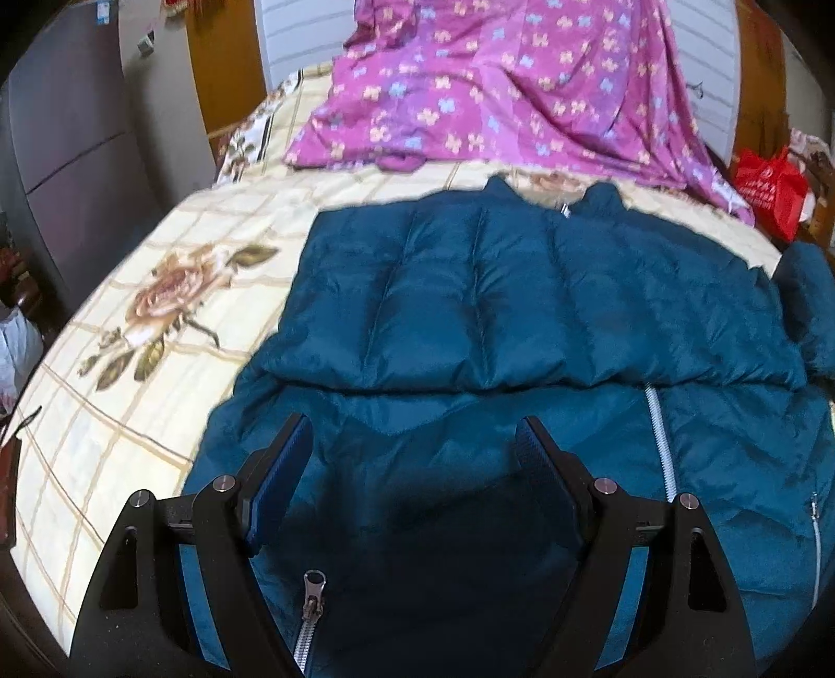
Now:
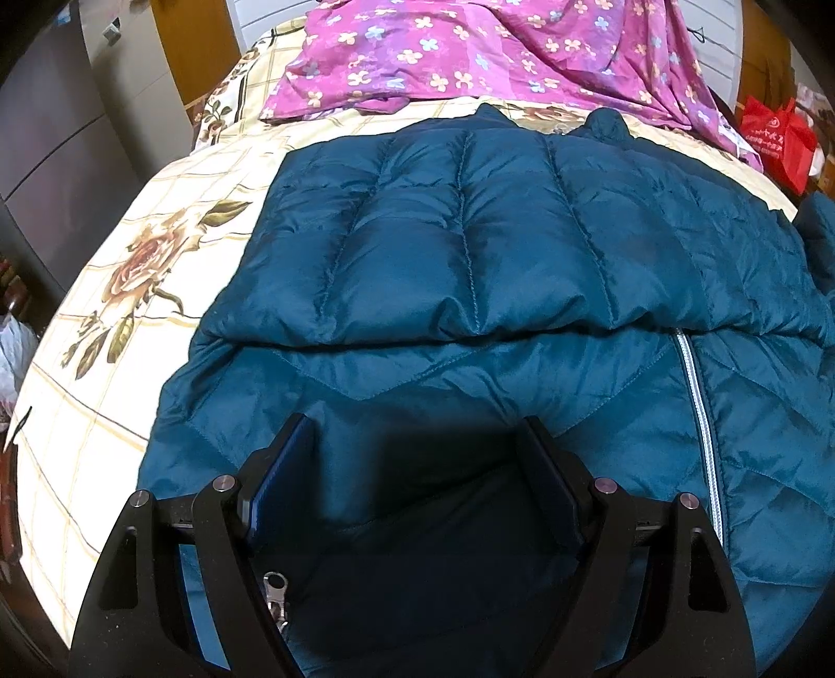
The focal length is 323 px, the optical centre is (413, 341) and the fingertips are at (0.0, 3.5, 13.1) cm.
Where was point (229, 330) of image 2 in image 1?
[281, 370]
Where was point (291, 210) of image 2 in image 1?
[332, 271]
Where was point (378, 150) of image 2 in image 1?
[403, 221]
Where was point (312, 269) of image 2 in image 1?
[355, 327]
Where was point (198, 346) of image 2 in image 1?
[246, 379]
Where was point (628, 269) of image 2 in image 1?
[606, 338]
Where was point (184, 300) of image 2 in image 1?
[220, 334]
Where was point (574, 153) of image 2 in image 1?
[570, 235]
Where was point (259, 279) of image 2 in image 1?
[310, 330]
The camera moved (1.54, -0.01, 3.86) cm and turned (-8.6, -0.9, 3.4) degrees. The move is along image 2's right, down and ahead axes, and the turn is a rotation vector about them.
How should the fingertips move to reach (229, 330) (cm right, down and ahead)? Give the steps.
Match in image 1: (281, 370)
Lens distortion: too large to triangulate
Estimated depth ≈ 13.6 cm
Right of the camera ≈ -8.8 cm
Down from the camera ≈ -0.5 cm
From the fingertips = (right, down, depth) − fingertips = (-8.8, -0.5, 13.6) − (0.0, 3.5, 13.1) = (-8.8, -4.0, 0.5) cm
Would closing now pinch that exact spot? no
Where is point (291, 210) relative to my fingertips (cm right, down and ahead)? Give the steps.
Match in image 1: (332, 271)
Lens distortion: too large to triangulate
Estimated depth ≈ 17.5 cm
Right of the camera ≈ -7.4 cm
Down from the camera ≈ -8.0 cm
From the fingertips = (right, down, depth) − fingertips = (-7.4, -8.0, 17.5) − (0.0, 3.5, 13.1) = (-7.4, -11.5, 4.4) cm
Would closing now pinch that exact spot? no
